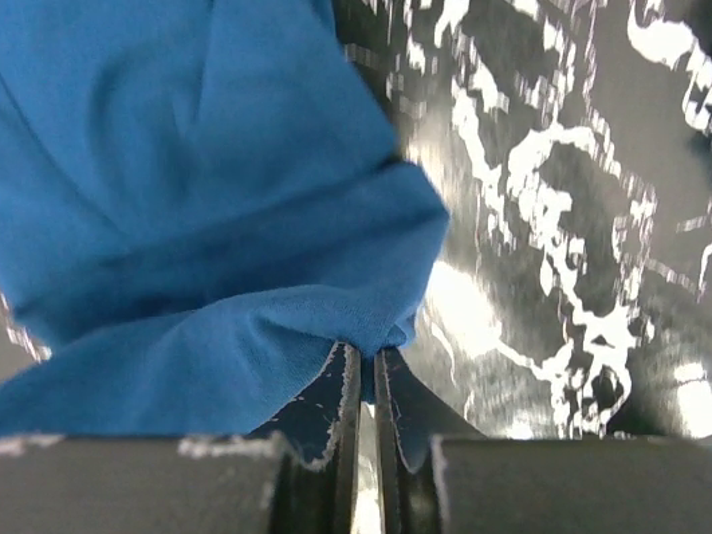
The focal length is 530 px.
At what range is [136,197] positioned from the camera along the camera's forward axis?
0.26m

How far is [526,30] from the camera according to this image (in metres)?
0.25

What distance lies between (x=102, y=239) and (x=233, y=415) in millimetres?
141

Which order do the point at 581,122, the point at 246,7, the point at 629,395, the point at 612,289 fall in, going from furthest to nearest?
1. the point at 629,395
2. the point at 612,289
3. the point at 581,122
4. the point at 246,7

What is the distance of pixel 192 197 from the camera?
0.26m

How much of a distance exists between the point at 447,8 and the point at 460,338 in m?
0.17

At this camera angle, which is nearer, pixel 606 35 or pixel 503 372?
pixel 606 35

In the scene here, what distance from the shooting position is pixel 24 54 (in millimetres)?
247

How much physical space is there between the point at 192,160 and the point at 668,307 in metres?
0.27

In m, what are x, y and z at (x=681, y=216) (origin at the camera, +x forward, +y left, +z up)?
(0.273, -0.174, 0.027)

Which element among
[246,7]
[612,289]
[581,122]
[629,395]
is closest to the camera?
[246,7]

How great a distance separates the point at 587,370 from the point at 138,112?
0.28 meters

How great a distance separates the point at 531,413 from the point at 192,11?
0.28 metres

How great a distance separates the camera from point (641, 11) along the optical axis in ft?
0.80

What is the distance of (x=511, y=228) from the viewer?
27.7 cm

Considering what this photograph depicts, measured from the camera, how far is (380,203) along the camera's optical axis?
257 mm

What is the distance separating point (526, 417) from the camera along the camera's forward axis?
12.36 inches

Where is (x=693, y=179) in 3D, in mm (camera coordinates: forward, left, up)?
(267, -176, 46)

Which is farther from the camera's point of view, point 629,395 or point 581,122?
point 629,395

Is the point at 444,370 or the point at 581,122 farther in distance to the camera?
the point at 444,370

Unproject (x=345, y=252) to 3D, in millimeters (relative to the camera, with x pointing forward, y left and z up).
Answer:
(252, 5, 7)

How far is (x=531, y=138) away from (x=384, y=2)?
0.318 ft

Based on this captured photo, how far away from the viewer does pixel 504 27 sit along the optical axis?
0.811ft
